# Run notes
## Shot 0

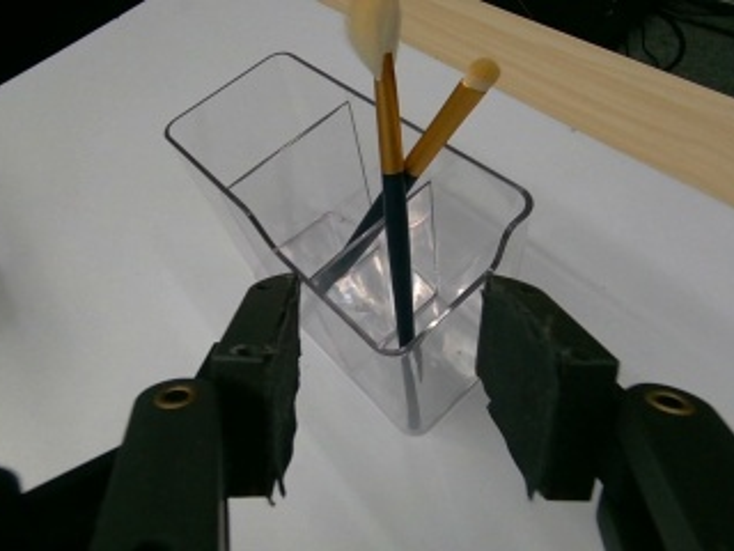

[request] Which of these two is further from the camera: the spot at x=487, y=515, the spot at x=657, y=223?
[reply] the spot at x=657, y=223
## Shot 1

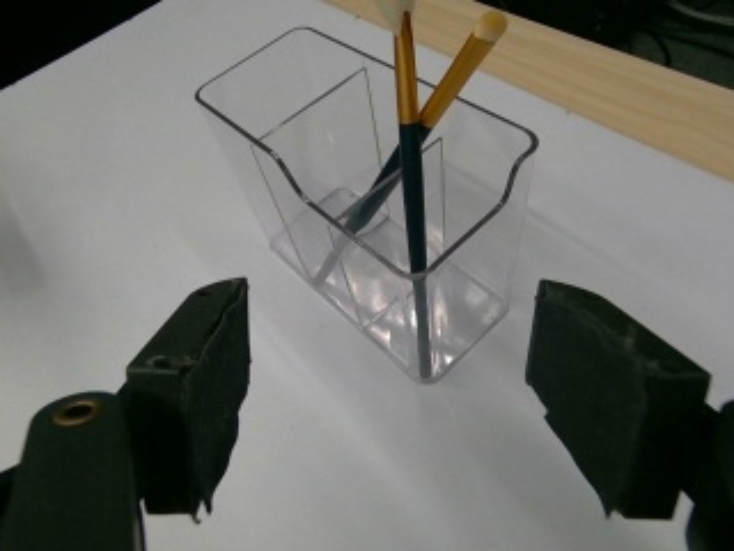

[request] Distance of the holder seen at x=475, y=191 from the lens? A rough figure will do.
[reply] 20 cm
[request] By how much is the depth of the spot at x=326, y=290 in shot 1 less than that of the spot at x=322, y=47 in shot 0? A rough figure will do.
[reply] 13 cm
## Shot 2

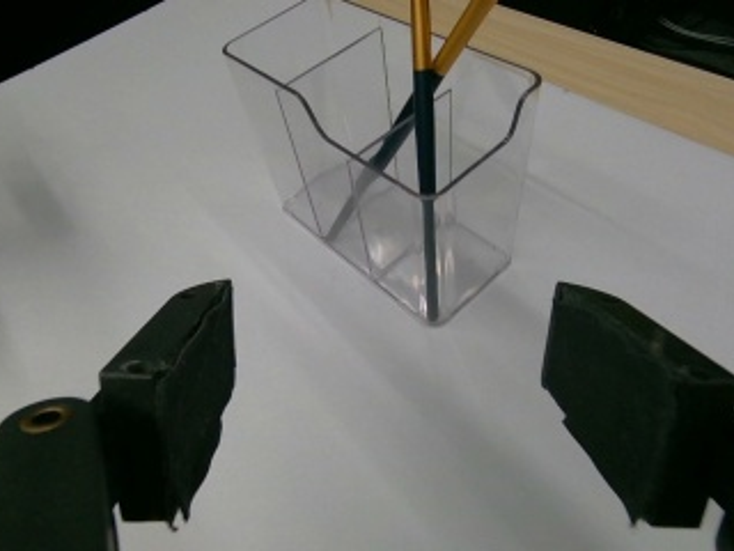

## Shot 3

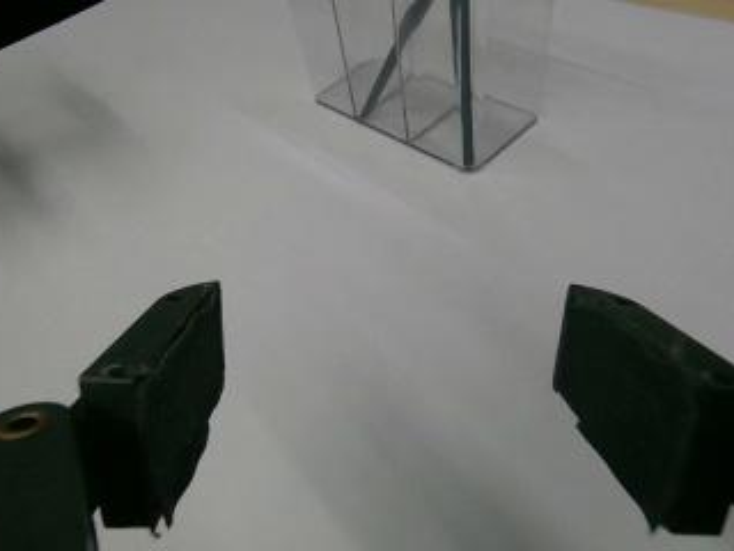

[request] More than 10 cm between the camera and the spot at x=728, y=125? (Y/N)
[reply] Y
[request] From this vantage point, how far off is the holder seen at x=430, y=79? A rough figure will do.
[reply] 22 cm
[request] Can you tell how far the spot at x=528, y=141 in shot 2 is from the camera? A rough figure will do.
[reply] 19 cm
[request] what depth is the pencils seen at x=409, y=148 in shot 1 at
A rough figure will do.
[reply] 18 cm
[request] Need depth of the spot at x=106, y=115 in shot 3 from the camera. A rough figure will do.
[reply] 35 cm
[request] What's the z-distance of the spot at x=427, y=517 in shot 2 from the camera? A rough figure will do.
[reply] 19 cm
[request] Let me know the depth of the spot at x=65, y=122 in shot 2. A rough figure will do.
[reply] 39 cm
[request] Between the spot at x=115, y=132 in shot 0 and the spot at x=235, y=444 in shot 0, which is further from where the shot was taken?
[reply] the spot at x=115, y=132 in shot 0
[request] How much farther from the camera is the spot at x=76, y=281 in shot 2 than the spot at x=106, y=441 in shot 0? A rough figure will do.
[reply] 6 cm
